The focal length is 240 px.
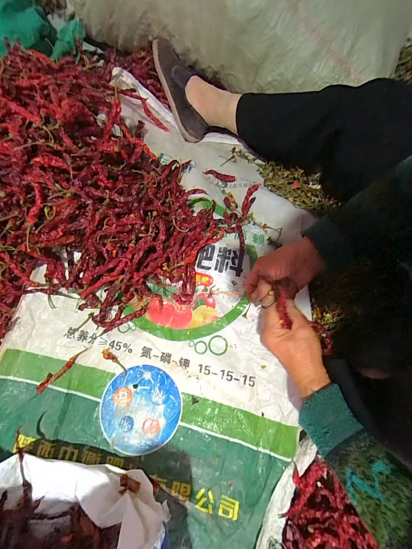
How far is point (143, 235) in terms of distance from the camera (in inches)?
17.41

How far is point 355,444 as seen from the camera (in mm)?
250

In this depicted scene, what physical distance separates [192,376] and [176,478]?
0.528 ft

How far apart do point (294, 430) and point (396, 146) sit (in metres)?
0.70

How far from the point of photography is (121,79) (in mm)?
510

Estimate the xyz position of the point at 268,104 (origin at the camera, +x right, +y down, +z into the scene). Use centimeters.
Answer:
(13.6, -36.9, 51.9)

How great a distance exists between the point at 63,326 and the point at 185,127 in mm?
530

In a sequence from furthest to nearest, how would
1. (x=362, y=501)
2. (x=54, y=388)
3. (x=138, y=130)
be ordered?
1. (x=138, y=130)
2. (x=54, y=388)
3. (x=362, y=501)

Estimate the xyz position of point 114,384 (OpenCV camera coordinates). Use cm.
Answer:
(-17.2, 20.7, 45.0)

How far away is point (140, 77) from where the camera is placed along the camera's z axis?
0.59m

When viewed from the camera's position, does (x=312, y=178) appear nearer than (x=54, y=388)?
No

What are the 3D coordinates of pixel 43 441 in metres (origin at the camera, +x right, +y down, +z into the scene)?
(-0.284, 0.292, 0.418)

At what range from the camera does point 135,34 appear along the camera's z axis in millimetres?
601

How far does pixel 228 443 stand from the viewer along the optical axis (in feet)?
1.35

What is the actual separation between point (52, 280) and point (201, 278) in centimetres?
30.2

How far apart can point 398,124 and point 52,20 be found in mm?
1138

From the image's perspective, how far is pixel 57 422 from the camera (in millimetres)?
431

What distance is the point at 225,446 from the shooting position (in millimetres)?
412

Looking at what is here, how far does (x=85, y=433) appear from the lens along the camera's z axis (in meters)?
0.43

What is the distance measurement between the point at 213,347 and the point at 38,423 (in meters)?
0.34

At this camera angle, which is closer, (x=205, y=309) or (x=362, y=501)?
(x=362, y=501)

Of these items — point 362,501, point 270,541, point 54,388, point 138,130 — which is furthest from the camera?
point 138,130

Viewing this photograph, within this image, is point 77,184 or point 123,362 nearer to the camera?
point 77,184
